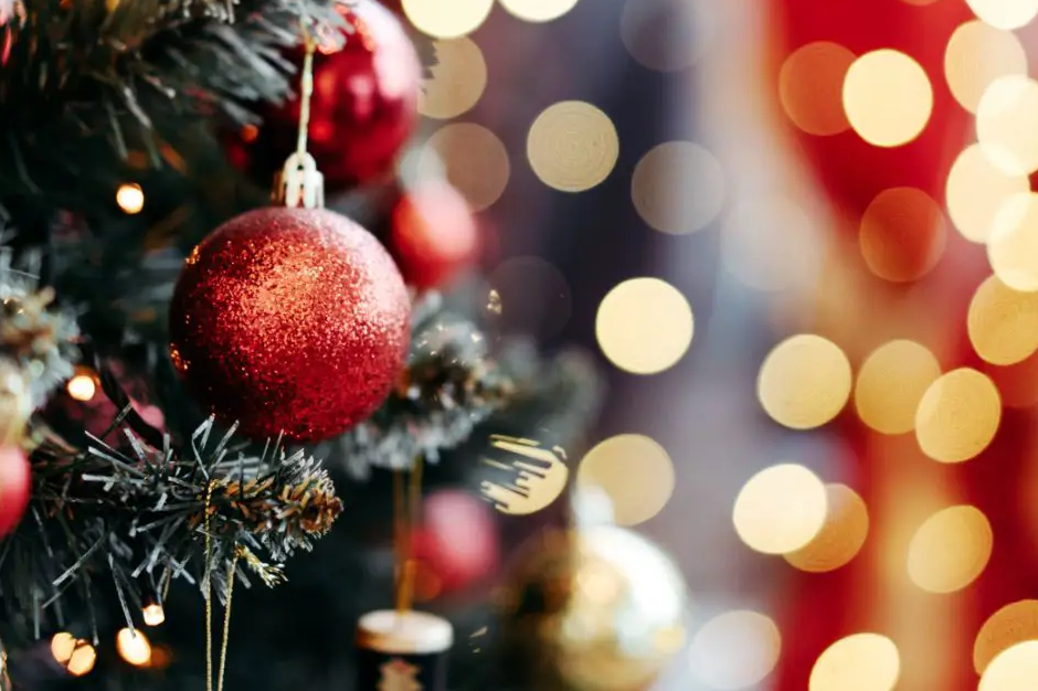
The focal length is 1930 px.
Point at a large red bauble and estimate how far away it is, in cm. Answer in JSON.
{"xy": [289, 322], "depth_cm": 52.5}
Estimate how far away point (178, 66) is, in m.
0.55
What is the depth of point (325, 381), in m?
0.53
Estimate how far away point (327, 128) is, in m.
0.58
